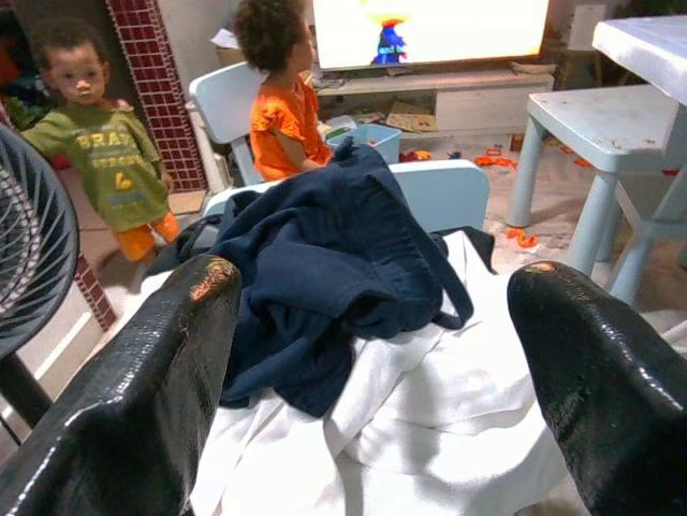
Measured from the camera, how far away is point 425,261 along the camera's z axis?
26.8 cm

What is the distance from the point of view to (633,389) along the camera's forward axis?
0.062 m

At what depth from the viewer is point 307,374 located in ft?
0.826

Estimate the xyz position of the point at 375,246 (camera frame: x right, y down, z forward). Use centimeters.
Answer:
(1.7, -0.7, 27.1)

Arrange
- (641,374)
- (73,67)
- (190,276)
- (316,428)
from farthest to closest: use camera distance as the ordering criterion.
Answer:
(73,67) → (316,428) → (190,276) → (641,374)

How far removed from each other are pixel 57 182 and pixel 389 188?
0.366m

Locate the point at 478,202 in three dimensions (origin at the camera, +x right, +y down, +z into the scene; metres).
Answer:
(0.174, -0.075, 0.582)

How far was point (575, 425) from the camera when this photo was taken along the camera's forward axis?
0.077m

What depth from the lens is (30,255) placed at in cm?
43.3

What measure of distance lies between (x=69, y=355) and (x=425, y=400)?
4.022 ft

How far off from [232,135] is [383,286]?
116.3 cm

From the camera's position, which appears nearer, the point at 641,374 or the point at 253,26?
the point at 641,374

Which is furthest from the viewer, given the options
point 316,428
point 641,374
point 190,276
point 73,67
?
point 73,67

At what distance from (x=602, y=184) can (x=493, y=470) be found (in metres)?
1.007

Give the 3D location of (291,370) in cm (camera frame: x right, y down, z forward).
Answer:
(-3.2, 6.3, 24.5)

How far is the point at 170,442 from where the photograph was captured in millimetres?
65

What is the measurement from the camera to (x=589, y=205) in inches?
43.67

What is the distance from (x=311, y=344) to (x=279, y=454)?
6.2 centimetres

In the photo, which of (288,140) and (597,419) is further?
(288,140)

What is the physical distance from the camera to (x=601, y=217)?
1.098 m

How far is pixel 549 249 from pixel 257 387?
58.30 inches

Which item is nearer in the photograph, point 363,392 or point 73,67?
point 363,392

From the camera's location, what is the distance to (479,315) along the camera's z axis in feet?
1.117
